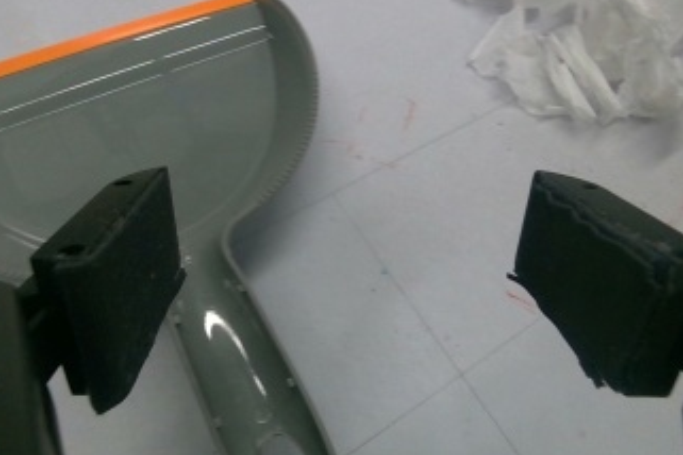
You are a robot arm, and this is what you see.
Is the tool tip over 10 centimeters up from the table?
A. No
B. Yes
A. No

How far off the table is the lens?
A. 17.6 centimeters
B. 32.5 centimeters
A. 17.6 centimeters

